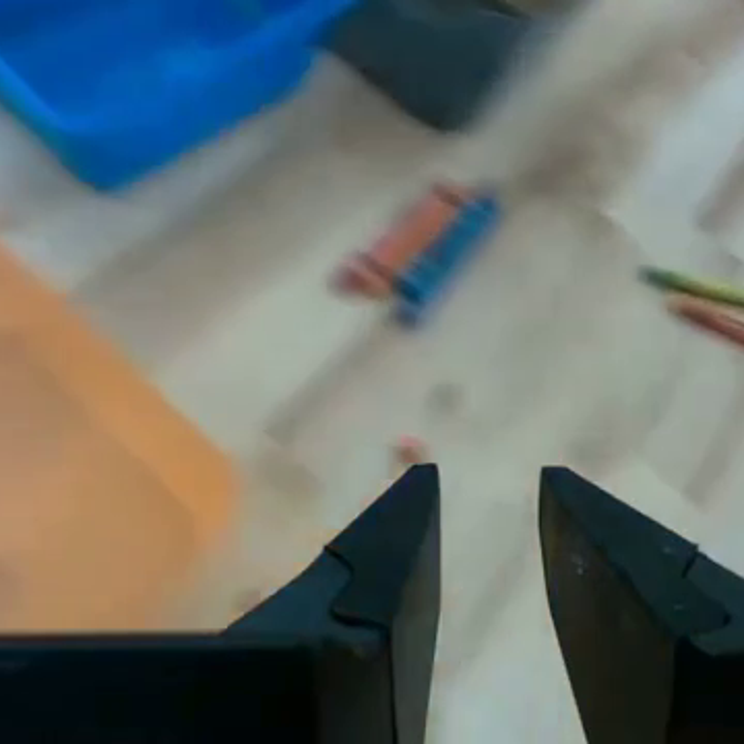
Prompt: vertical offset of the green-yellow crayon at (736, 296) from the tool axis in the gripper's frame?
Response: Down by 0.029 m.

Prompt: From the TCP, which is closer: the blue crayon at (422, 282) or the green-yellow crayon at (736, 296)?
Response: The blue crayon.

